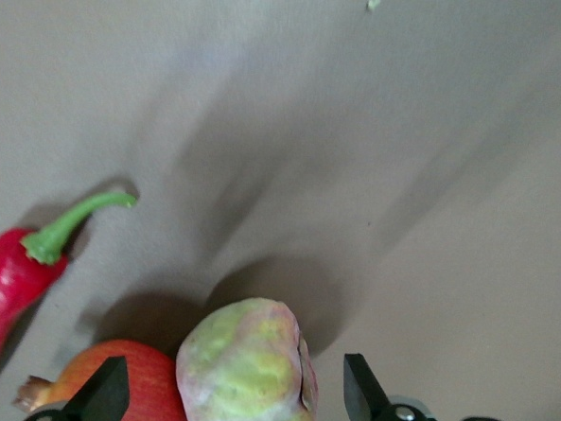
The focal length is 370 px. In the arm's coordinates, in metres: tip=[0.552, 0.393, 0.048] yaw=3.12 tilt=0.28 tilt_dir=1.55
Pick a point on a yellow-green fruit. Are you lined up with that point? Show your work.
Yellow-green fruit: at (244, 378)
Spot straight below the gripper: (236, 361)
Error right in the image ≈ 0.004 m
Error up in the image ≈ -0.001 m
Image right, in the arm's axes = (cos(yaw), sin(yaw)) = (cos(3.12), sin(3.12)) = (-1.000, 0.022)
Image up, in the arm's axes = (-sin(yaw), cos(yaw)) = (-0.022, -1.000)
Move = error right · image right + error up · image up = 0.004 · (-1.000, 0.022) + (-0.001) · (-0.022, -1.000) = (-0.004, 0.001) m
Goal = tip + move = (0.552, 0.393) + (-0.004, 0.001) = (0.548, 0.394) m
Distance to move = √((-0.004)² + 0.001²) = 0.004 m
Lined up (within 0.02 m)? 0.004 < 0.02, so yes
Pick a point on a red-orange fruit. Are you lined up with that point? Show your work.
Red-orange fruit: at (135, 397)
Spot straight below the gripper: (236, 361)
Error right in the image ≈ -0.046 m
Error up in the image ≈ -0.015 m
Image right, in the arm's axes = (cos(yaw), sin(yaw)) = (cos(3.12), sin(3.12)) = (-1.000, 0.022)
Image up, in the arm's axes = (-sin(yaw), cos(yaw)) = (-0.022, -1.000)
Move = error right · image right + error up · image up = -0.046 · (-1.000, 0.022) + (-0.015) · (-0.022, -1.000) = (0.046, 0.014) m
Goal = tip + move = (0.552, 0.393) + (0.046, 0.014) = (0.598, 0.407) m
Distance to move = √(0.046² + 0.014²) = 0.048 m
Lined up (within 0.02 m)? 0.048 ≥ 0.02, so no
